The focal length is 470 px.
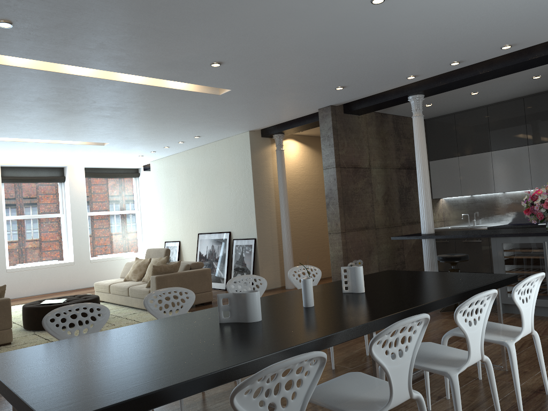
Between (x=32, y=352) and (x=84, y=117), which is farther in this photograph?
(x=84, y=117)

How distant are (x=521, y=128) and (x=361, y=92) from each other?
304 centimetres

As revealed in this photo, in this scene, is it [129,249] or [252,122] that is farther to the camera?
[129,249]

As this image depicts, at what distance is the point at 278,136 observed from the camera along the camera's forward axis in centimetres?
888

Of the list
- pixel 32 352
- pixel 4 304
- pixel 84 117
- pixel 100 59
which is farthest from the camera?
pixel 84 117

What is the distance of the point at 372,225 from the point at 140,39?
4.87 m

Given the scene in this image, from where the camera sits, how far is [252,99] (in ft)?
21.7

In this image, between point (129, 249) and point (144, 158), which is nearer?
point (144, 158)

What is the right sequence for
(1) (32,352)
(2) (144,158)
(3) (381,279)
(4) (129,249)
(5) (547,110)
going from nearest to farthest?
(1) (32,352) < (3) (381,279) < (5) (547,110) < (2) (144,158) < (4) (129,249)

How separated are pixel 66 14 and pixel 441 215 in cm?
756

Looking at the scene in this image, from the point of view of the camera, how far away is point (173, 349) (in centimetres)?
220

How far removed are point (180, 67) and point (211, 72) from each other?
0.39m

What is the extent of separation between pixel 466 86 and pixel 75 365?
6.48 metres

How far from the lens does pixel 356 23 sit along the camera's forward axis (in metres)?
4.26

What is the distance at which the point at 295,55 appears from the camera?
196 inches

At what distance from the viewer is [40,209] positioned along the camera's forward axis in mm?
11383

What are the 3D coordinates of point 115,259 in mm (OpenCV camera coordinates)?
(-4039, 1387, 12122)

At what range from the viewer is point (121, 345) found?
2341 millimetres

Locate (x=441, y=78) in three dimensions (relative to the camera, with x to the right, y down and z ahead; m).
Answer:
(2.20, -1.67, 6.25)

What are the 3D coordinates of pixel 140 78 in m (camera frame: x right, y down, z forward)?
(-1.56, -1.48, 5.54)

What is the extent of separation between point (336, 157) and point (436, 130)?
8.90 feet

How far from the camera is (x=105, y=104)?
630 cm

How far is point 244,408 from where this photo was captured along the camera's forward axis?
1529mm
